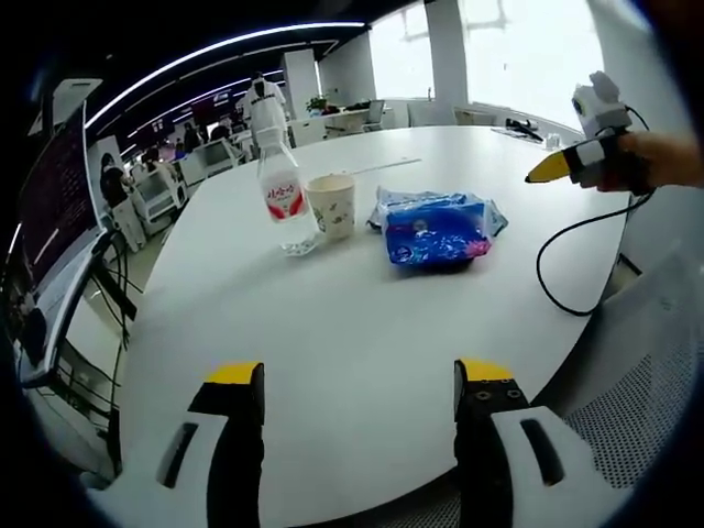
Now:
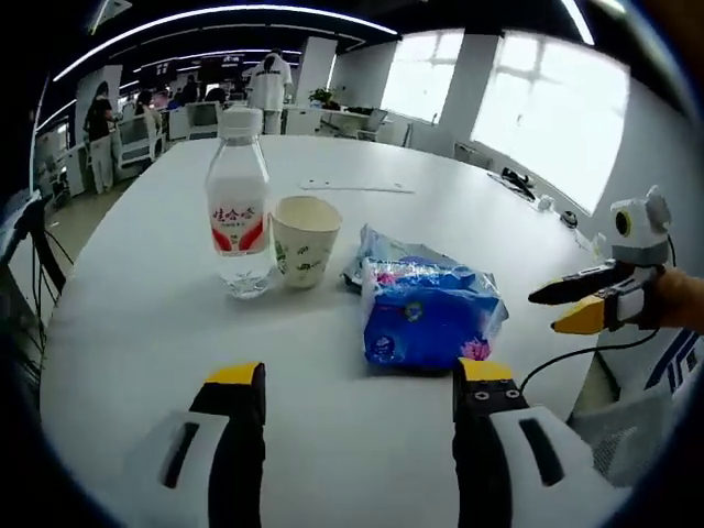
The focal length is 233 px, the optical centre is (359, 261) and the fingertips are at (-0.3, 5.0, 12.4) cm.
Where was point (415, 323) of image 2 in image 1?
[424, 235]
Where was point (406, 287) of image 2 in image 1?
[409, 211]
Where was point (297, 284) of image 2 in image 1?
[336, 235]
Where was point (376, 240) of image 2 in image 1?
[390, 196]
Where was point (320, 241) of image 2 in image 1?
[343, 197]
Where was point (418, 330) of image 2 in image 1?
[428, 239]
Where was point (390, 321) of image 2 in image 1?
[404, 236]
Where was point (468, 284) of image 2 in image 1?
[462, 202]
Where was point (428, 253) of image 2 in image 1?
[434, 196]
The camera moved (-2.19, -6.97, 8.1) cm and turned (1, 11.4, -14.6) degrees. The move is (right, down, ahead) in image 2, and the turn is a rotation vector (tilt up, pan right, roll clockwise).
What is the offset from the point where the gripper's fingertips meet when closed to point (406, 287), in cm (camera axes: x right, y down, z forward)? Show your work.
In image 1: (409, 211)
Lens distortion: small
Without the rotation = (409, 211) rotated by (-1, -11.4, 14.6) degrees = (372, 224)
Parallax in y = 224 - 287 = -63 px
Pixels from centre = 224 - 261 = -37 px
Depth = (focal length · move down - pixels from centre · move ahead) / parallax = (233 · (-6.97) - (-37) · 8.1) / (-63) = (-1624.01 - (-299.7)) / (-63) = -1324.31 / (-63) = 21.0 cm
Right of the camera = (x - centre x) · depth / focal length = (406 - 359) · 21.0 / 233 = 4.2 cm
Down from the camera = (y - centre y) · depth / focal length = (287 - 261) · 21.0 / 233 = 2.3 cm
From the fingertips = (right, down, depth) - fingertips = (4.2, 2.3, 21.0) - (-0.3, 5.0, 12.4) = (4.5, -2.7, 8.6) cm
Between the fingers? no
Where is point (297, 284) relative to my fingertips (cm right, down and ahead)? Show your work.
In image 1: (336, 235)
Lens distortion: small
Without the rotation = (336, 235) rotated by (-1, -11.4, 14.6) degrees = (295, 227)
Parallax in y = 227 - 284 = -57 px
Pixels from centre = 227 - 261 = -34 px
Depth = (focal length · move down - pixels from centre · move ahead) / parallax = (233 · (-6.97) - (-34) · 8.1) / (-57) = (-1624.01 - (-275.4)) / (-57) = -1348.61 / (-57) = 23.7 cm
Right of the camera = (x - centre x) · depth / focal length = (297 - 359) · 23.7 / 233 = -6.3 cm
Down from the camera = (y - centre y) · depth / focal length = (284 - 261) · 23.7 / 233 = 2.3 cm
From the fingertips = (right, down, depth) - fingertips = (-6.3, 2.3, 23.7) - (-0.3, 5.0, 12.4) = (-6.0, -2.7, 11.3) cm
Between the fingers? no
